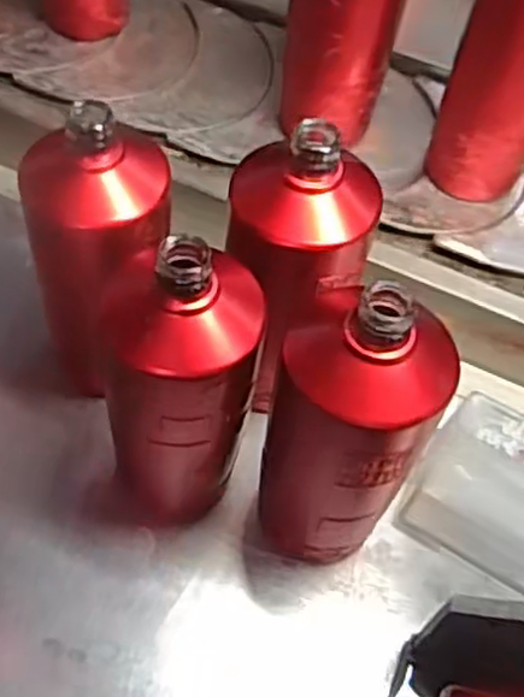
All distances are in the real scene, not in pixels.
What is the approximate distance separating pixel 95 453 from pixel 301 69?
0.323 m

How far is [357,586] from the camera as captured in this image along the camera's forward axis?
1.661ft

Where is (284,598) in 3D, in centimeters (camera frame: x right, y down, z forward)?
(1.4, 15.6, 50.3)

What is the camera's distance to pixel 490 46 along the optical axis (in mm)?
572

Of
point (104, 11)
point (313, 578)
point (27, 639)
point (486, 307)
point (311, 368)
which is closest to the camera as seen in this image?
point (311, 368)

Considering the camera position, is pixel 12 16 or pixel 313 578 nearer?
pixel 313 578

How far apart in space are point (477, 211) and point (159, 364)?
36.3 cm

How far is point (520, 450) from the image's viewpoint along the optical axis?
1.700 ft

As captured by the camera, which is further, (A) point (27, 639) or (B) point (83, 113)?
(A) point (27, 639)

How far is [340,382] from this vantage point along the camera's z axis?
1.268 ft

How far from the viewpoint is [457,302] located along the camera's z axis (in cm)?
60.2

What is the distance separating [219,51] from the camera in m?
0.730

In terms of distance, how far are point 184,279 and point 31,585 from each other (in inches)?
9.14

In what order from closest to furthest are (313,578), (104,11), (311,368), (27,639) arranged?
(311,368) < (27,639) < (313,578) < (104,11)

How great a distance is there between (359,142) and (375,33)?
10.5 cm

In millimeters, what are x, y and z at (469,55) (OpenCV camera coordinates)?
(142, -203, 590)

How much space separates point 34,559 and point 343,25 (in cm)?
41.8

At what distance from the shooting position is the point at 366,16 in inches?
23.07

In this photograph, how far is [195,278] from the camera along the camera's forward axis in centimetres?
37.2

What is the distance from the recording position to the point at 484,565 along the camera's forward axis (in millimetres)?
509

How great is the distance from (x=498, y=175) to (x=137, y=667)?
17.29 inches

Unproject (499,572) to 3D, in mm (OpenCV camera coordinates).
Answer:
(143, 136, 505)

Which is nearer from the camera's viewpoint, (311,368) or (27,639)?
(311,368)
